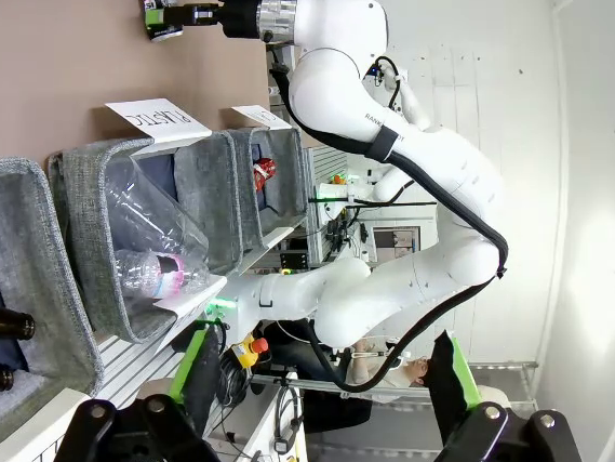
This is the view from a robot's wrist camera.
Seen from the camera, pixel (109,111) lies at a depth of 0.5 m.
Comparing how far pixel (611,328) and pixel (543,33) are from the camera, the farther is pixel (543,33).
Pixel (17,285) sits 0.3 m from the camera.
